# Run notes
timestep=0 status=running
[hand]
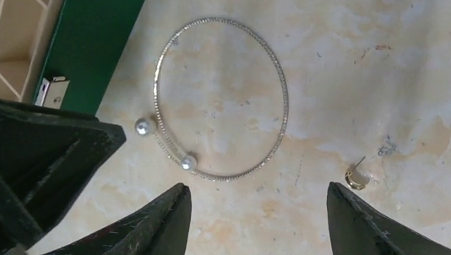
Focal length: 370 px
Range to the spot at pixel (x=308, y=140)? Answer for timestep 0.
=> 21.8 centimeters.
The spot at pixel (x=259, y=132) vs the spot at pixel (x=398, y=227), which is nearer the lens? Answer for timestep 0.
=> The spot at pixel (x=398, y=227).
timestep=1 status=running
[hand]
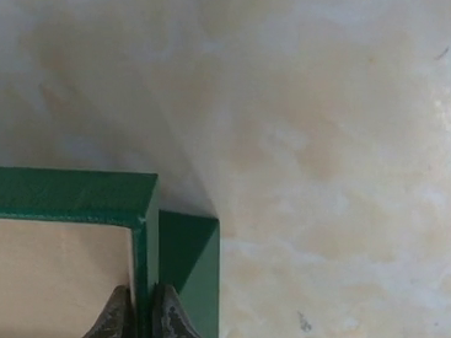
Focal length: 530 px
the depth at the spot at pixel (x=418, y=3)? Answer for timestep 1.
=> 15.1 centimeters.
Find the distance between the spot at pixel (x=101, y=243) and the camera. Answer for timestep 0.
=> 8.7 centimeters.
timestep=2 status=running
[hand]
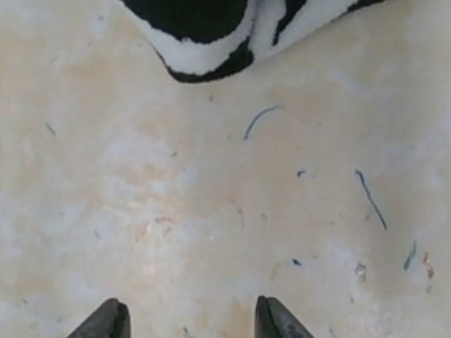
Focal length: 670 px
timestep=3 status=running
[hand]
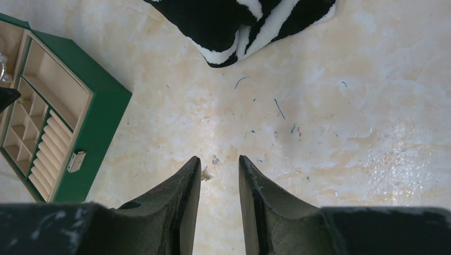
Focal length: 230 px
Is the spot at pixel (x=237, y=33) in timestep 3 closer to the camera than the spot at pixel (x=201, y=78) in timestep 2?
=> Yes.
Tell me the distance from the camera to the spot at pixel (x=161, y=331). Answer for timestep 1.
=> 10.1 centimeters.
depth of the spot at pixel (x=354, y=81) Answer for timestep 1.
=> 16.5 centimeters.
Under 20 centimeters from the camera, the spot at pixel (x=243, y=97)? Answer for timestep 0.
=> No.
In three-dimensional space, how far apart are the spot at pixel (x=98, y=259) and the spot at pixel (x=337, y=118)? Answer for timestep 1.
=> 8.6 centimeters.
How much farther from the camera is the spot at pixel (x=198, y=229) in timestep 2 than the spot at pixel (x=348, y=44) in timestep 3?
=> 7.0 centimeters.
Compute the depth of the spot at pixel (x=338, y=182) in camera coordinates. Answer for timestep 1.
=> 18.2 centimeters.
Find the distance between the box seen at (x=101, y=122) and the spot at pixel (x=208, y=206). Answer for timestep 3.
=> 19.1 centimeters.
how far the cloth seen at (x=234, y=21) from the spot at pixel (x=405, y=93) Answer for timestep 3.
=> 16.1 centimeters.
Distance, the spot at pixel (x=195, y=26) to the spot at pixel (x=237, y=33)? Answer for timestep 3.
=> 3.7 centimeters.
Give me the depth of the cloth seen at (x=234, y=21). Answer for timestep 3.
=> 18.7 centimeters.
